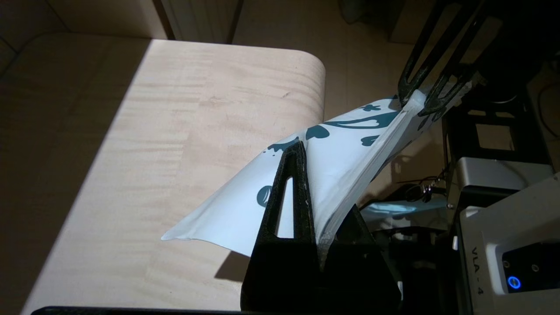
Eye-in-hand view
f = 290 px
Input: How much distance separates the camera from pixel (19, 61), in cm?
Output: 32.0 centimetres
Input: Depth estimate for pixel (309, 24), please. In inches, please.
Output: 57.4 inches
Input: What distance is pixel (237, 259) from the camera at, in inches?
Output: 8.8 inches
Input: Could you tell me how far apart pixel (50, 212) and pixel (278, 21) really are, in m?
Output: 1.464 metres
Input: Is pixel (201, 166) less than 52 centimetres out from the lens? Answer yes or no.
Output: Yes
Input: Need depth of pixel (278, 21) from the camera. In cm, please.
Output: 146.8 centimetres
